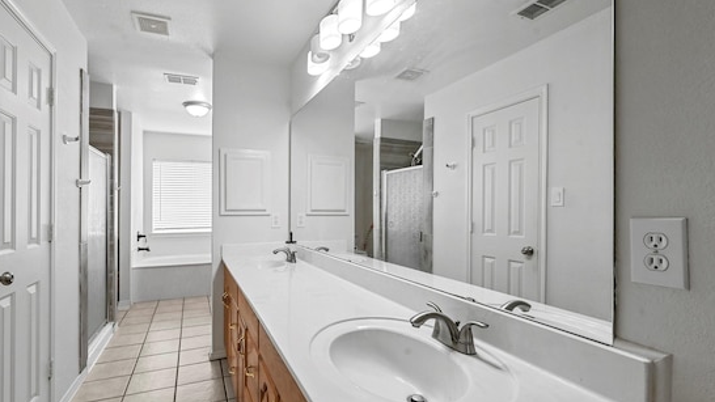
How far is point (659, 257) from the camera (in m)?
0.596
